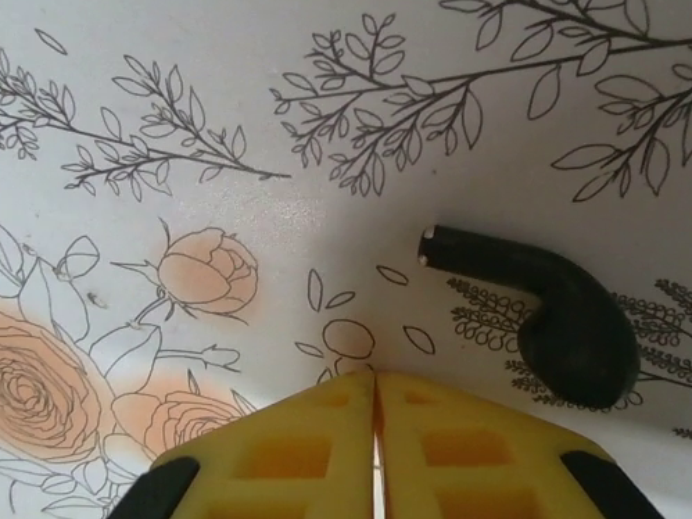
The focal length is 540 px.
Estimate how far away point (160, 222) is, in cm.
9.0
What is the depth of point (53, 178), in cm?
9.2
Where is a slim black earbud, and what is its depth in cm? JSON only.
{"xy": [578, 346], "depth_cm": 7.7}
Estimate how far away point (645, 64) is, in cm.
6.6
